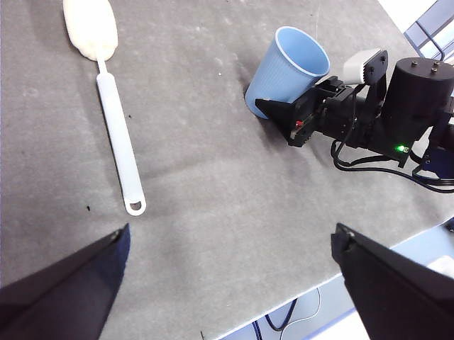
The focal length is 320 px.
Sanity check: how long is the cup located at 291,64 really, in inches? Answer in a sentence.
The estimated length of the cup located at 291,64 is 4.8 in.
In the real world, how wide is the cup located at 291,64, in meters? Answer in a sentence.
The span of the cup located at 291,64 from edge to edge is 0.068 m.
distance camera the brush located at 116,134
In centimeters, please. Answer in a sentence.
The brush located at 116,134 sits 33.3 cm from the camera.
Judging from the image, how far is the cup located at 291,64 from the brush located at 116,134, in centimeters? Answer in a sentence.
The brush located at 116,134 lies at a distance from the cup located at 291,64 of about 20.3 cm.
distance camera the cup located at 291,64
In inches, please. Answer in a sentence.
Measured from the camera, the cup located at 291,64 is 14.1 in away.
